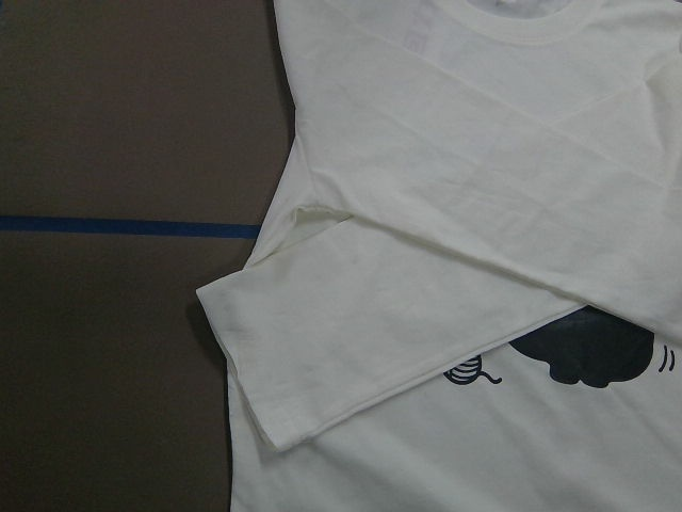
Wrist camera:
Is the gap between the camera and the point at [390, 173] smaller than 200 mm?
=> no
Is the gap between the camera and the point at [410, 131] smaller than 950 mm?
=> yes
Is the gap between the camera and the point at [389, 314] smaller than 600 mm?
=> yes
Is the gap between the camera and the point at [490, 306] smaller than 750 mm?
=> yes
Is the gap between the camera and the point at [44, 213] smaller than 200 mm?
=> no
